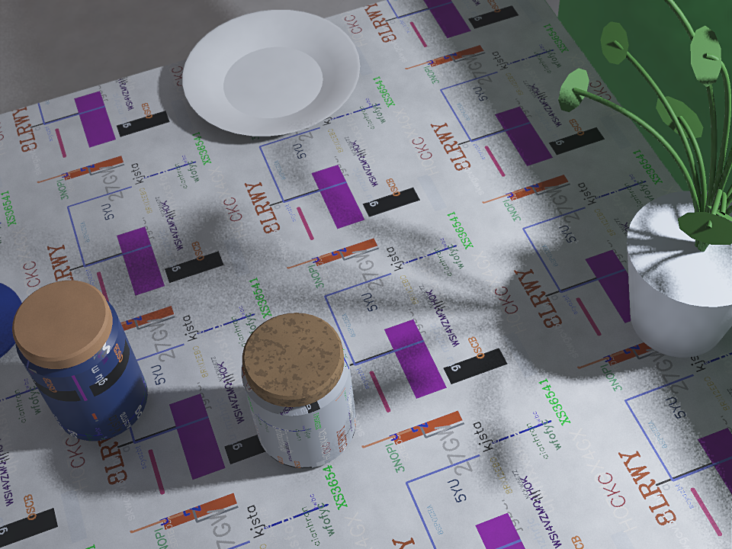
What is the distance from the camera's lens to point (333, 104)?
1082 millimetres

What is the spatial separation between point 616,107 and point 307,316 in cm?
27.1

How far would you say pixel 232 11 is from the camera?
87.13 inches

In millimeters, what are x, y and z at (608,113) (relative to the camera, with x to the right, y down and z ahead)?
(238, -157, 1078)

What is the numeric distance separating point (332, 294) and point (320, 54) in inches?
11.66

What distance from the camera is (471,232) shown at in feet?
3.29

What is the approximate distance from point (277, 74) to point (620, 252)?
0.40 m

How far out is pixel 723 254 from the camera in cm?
85.1

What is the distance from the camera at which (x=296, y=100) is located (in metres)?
1.11

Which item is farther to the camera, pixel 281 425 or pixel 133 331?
pixel 133 331

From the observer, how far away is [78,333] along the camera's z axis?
807 millimetres

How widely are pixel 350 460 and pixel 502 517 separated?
128mm

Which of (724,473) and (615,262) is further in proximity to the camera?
(615,262)

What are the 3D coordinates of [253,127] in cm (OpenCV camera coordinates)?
(-10.9, -14.3, 107.3)

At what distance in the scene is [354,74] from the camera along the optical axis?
43.35 inches

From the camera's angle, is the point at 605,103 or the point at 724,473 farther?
the point at 724,473

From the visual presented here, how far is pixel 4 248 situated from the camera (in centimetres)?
102.0

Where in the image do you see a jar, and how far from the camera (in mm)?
(80, 360), 805 mm
